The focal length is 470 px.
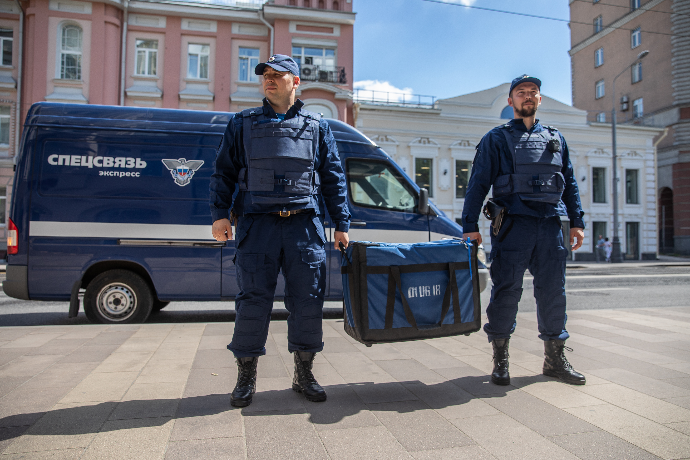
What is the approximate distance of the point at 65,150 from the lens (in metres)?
5.32

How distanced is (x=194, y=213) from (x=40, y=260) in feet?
5.75

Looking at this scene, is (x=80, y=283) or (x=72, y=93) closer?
(x=80, y=283)

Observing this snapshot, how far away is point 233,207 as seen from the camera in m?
2.87

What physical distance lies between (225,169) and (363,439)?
173cm

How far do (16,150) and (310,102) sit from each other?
41.3 ft

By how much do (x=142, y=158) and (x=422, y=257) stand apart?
3.93 meters

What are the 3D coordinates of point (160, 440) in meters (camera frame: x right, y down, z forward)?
(-0.85, 0.97, 2.14)

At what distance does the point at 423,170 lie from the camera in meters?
23.6

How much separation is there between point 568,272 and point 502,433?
15098 millimetres

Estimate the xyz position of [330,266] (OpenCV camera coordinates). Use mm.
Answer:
(-178, 457, 5758)

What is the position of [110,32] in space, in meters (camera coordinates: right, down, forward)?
(-10.20, -8.58, 20.23)

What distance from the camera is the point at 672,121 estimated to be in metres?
29.4

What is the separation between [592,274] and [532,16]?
802 centimetres

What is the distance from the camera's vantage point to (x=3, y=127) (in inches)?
775

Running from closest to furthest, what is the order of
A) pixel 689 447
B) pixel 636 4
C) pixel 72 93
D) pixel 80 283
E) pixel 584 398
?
pixel 689 447 < pixel 584 398 < pixel 80 283 < pixel 72 93 < pixel 636 4

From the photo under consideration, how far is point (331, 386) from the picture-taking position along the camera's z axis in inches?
118

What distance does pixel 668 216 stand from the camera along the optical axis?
103 ft

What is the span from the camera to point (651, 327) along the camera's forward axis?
5.12 metres

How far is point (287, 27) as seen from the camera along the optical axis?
21.7m

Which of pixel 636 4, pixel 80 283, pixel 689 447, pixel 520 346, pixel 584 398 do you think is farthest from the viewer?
pixel 636 4

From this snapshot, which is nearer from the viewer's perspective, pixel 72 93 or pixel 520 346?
pixel 520 346
